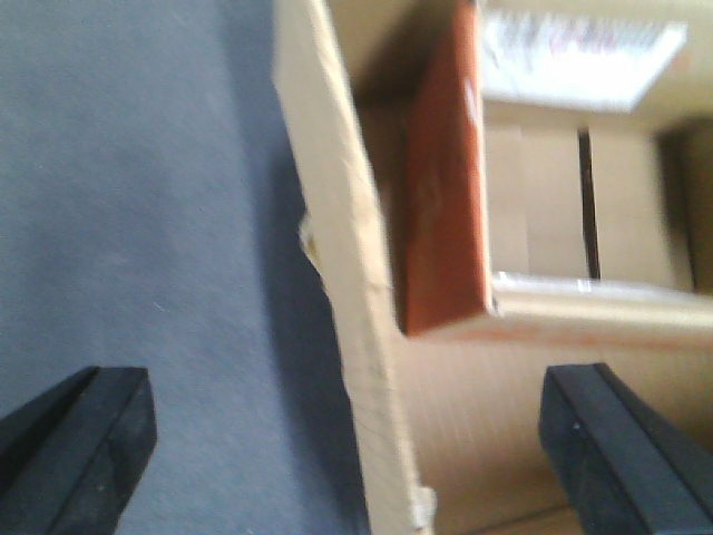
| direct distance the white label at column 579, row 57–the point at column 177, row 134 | 24.4cm |
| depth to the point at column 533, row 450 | 32.4cm |
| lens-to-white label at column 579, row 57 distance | 28.7cm |
